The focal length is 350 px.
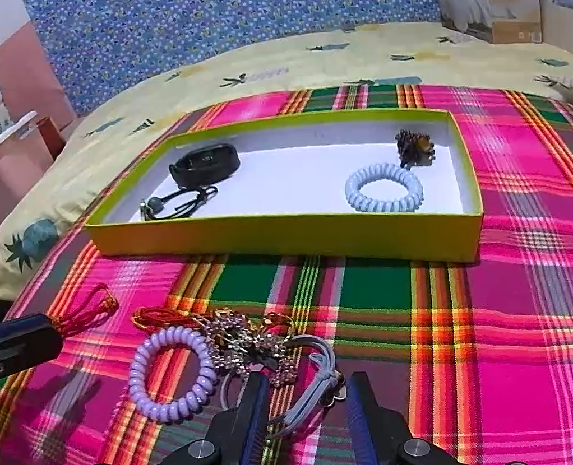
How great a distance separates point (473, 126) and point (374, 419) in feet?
1.031

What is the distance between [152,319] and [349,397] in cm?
13.2

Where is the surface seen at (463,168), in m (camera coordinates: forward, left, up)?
(0.205, -0.115, 0.047)

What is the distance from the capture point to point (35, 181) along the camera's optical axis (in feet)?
3.118

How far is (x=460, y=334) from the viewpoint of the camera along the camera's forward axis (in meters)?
0.141

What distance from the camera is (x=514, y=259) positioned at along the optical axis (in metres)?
0.166

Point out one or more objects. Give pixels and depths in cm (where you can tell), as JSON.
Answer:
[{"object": "yellow-green box", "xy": [285, 243], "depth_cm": 19.7}, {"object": "plaid cloth", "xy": [560, 369], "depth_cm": 11.1}, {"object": "black band", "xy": [205, 163]}, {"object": "pale blue coil tie", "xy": [384, 188]}, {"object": "lilac coil tie", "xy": [173, 366]}]

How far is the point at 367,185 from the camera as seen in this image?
0.243 m

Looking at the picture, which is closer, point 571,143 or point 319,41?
point 571,143

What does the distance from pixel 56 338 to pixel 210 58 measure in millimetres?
1406

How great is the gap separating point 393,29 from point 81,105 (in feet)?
4.528

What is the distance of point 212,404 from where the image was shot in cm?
14.2

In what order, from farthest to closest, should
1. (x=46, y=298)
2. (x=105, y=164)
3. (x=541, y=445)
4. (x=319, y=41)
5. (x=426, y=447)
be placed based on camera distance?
1. (x=319, y=41)
2. (x=105, y=164)
3. (x=46, y=298)
4. (x=541, y=445)
5. (x=426, y=447)

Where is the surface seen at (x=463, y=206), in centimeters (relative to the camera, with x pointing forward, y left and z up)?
(20.3, -11.3, 2.1)

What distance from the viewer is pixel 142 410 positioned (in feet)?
0.465

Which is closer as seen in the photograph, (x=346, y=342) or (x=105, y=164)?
(x=346, y=342)

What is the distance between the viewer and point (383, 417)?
0.275 feet

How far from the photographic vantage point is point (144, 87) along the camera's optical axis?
1.238m
